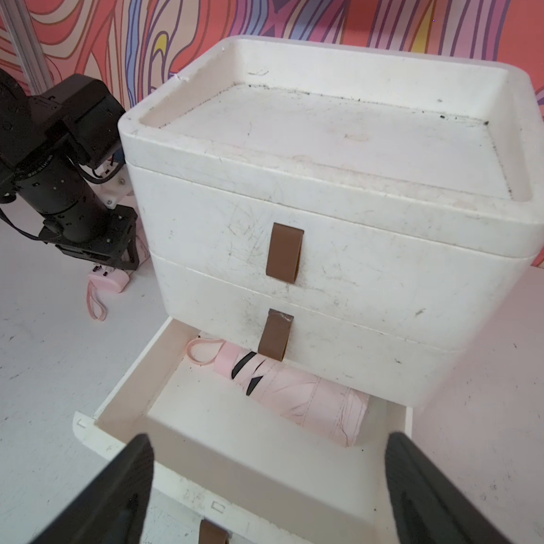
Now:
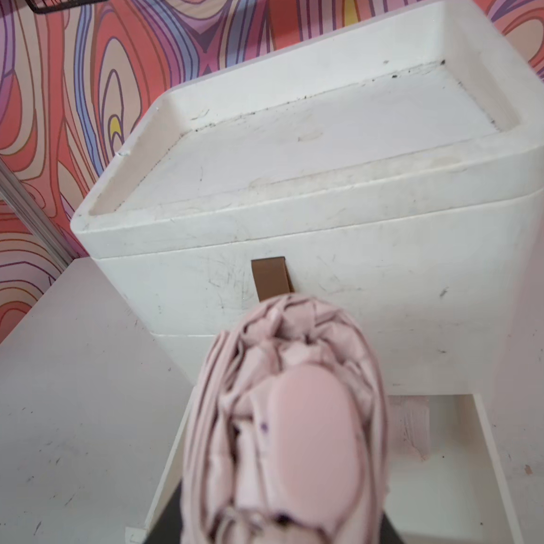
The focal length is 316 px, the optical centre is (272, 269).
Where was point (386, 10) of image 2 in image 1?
[453, 53]
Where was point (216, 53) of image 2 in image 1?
[286, 19]
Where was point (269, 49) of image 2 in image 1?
[337, 38]
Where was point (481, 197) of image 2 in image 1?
[481, 246]
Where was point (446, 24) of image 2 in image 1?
[502, 91]
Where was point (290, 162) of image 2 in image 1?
[332, 153]
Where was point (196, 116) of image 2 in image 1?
[254, 72]
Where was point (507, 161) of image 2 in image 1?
[511, 225]
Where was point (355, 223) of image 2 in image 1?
[375, 226]
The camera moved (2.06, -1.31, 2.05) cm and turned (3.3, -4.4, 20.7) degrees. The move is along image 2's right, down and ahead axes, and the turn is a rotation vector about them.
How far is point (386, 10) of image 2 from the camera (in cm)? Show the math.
Match in image 1: (453, 53)
Lens distortion: small, but non-square pixels can throw off triangulation
Depth by eye ≈ 43.0 cm
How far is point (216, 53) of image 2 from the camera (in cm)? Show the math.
Match in image 1: (286, 19)
Lens distortion: small, but non-square pixels can throw off triangulation
Depth by eye ≈ 50.1 cm
